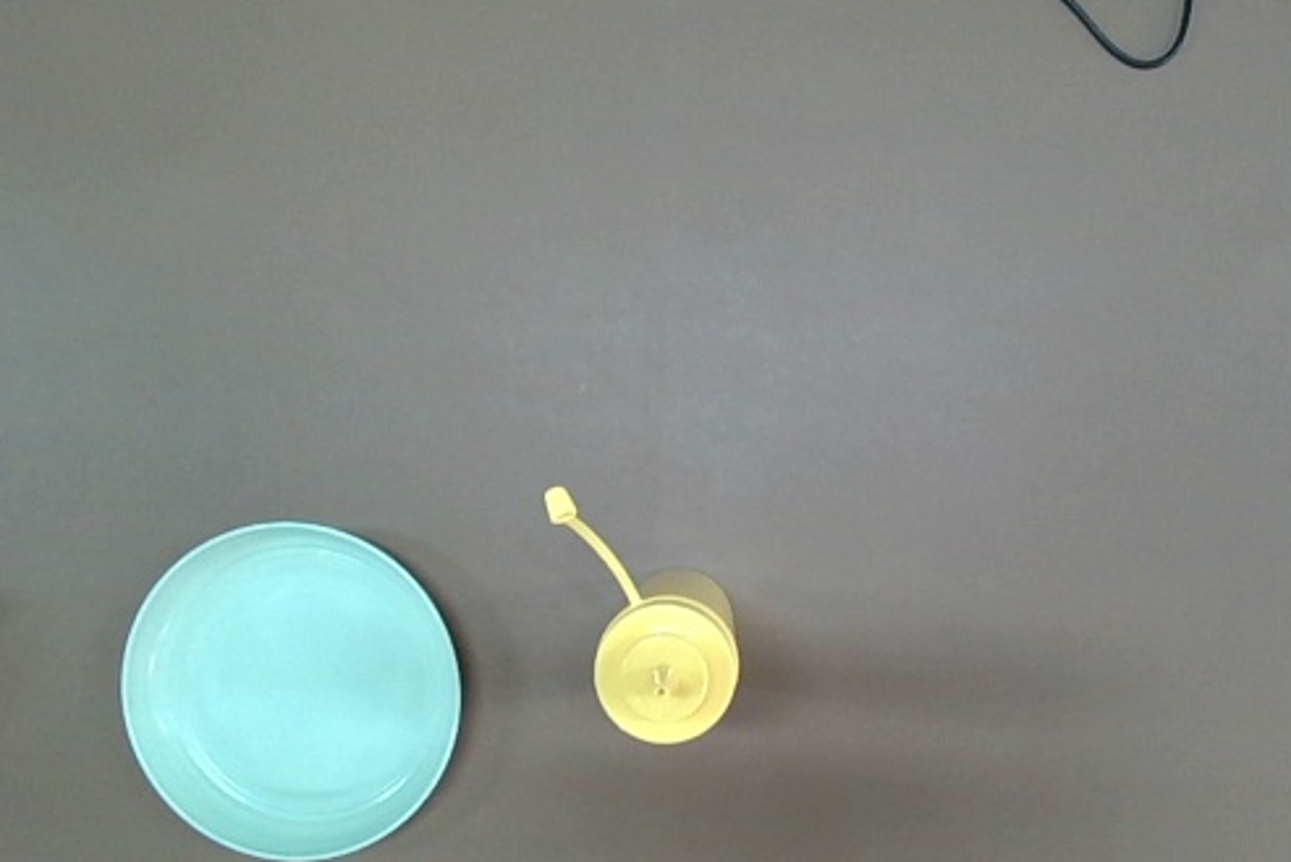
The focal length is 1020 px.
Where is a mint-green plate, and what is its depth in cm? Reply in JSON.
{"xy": [289, 658], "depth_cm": 59.7}
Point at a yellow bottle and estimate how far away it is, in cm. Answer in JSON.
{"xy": [666, 658], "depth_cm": 42.7}
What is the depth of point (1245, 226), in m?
0.579
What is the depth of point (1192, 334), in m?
0.583
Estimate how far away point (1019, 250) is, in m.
0.583
